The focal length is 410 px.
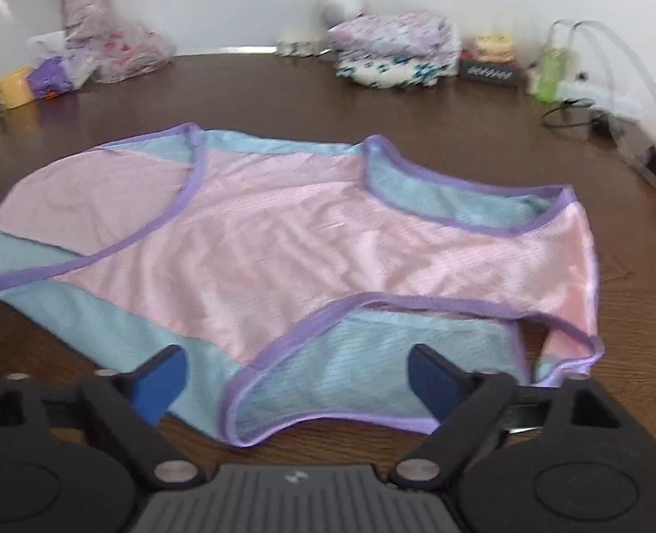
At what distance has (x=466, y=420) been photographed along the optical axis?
0.073 meters

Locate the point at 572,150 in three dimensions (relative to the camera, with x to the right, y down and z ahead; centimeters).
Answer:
(29.7, -13.5, 42.4)

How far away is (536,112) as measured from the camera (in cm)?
51.8

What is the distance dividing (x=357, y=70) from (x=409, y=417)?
1.696 feet

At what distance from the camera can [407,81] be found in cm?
55.0

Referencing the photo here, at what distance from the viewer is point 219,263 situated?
273 millimetres

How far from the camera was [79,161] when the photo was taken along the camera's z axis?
0.413 m

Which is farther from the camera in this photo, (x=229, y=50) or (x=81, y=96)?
(x=229, y=50)

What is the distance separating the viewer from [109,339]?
0.223 metres

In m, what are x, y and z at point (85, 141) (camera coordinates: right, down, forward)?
(-0.327, -0.169, 0.474)

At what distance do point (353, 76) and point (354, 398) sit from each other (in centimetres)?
50.8

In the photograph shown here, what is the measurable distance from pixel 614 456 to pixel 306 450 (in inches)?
5.87

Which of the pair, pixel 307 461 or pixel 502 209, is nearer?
pixel 307 461

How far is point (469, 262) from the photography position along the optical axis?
26.8 cm

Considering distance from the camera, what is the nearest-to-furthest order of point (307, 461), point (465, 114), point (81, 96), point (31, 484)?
1. point (31, 484)
2. point (307, 461)
3. point (465, 114)
4. point (81, 96)

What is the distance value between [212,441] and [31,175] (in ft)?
1.362

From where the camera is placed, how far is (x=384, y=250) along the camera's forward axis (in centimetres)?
28.1

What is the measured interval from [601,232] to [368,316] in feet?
0.755

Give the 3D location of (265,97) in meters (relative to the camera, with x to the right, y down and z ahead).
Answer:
(-0.087, -0.240, 0.551)

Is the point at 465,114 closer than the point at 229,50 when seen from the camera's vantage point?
Yes

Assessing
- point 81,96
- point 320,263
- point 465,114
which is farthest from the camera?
point 81,96

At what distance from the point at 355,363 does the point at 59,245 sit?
0.853 feet

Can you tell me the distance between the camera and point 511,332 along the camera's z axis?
223mm
